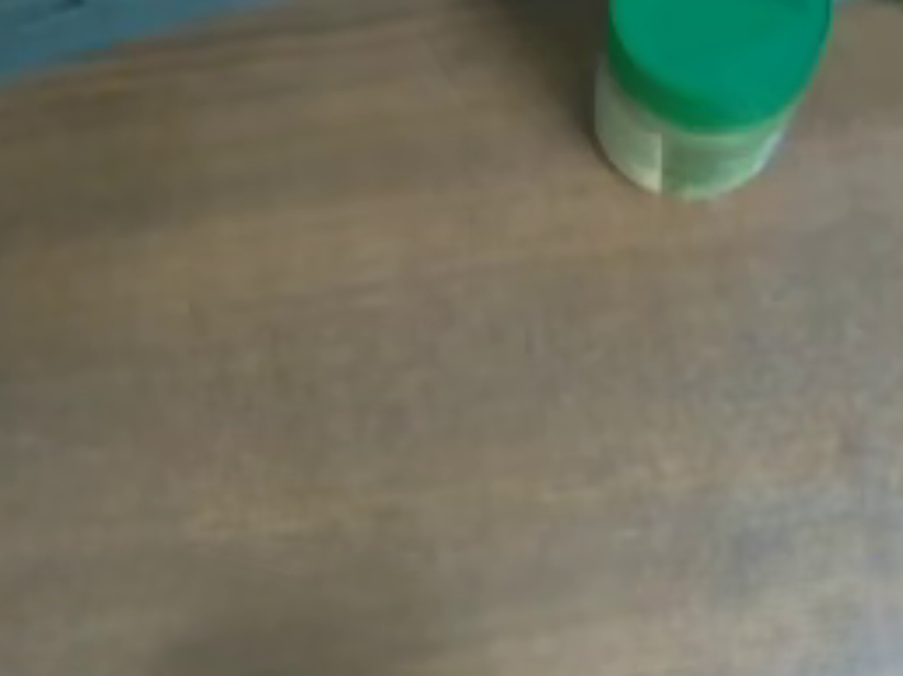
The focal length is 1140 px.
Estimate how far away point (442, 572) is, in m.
0.382
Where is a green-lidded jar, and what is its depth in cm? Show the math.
Pixel: (719, 1)
Edge pixels: (612, 39), (813, 67)
Apparent span = √((813 − 612)² + (67 − 39)²) = 203 px
Real span ≈ 5.9 cm
Distance from the camera = focal length × real span / apparent span = 1140 × 5.9 / 203 = 33.1 cm
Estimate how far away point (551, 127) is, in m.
0.425
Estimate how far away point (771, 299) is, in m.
0.397
